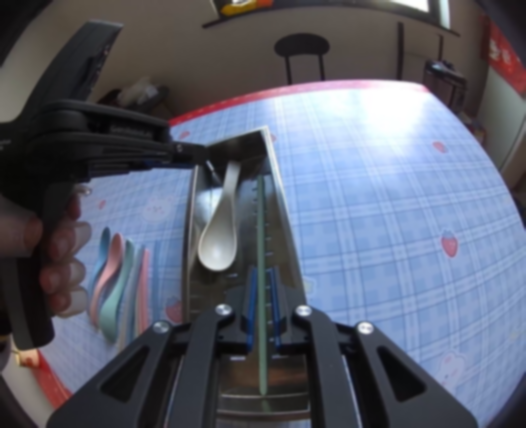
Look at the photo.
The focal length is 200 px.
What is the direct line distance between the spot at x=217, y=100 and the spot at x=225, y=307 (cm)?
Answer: 122.0 centimetres
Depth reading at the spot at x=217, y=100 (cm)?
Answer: 102.5 centimetres
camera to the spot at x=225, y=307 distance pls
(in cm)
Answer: 8.2 centimetres
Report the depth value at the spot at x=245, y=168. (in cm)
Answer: 25.4 centimetres
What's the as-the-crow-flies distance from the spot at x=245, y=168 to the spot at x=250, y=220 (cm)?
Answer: 7.7 centimetres
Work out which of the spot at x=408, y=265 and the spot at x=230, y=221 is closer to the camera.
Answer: the spot at x=408, y=265
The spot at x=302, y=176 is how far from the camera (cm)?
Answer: 23.1 centimetres
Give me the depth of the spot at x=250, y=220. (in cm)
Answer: 21.3 centimetres
